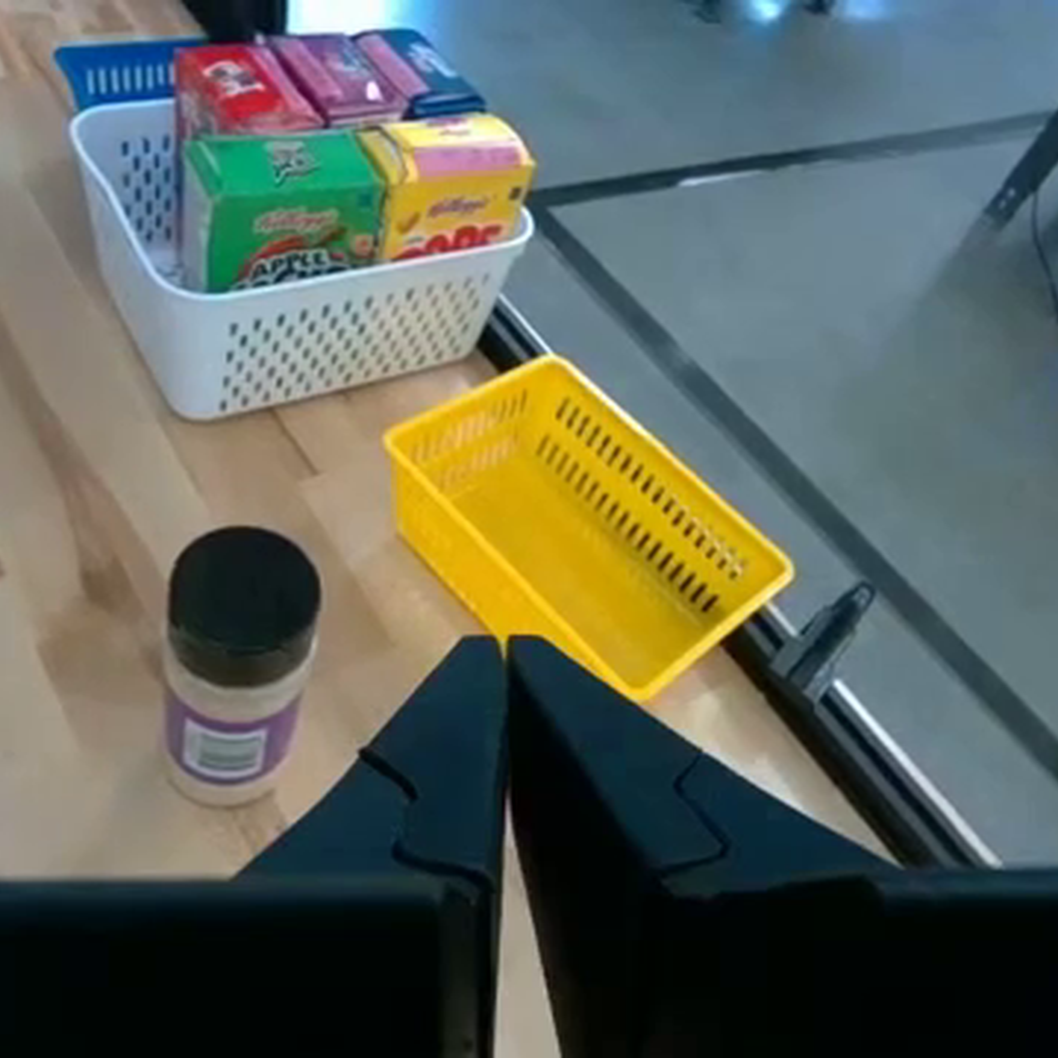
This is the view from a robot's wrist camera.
Question: If I'm looking through this camera, how far away is the white perforated bin at (265,348)?
Answer: 42.5 centimetres

Question: camera to the yellow bin at (598,556) distance pls
Answer: 45.5 centimetres

Question: gripper aperture needed for the dark-lidded jar at (245,583)?
Answer: 4.2 centimetres

Question: How long is the yellow bin at (598,556) from one end to the other?
Answer: 16.1 centimetres

Question: distance from camera to the dark-lidded jar at (245,583)?
Answer: 28.1 centimetres

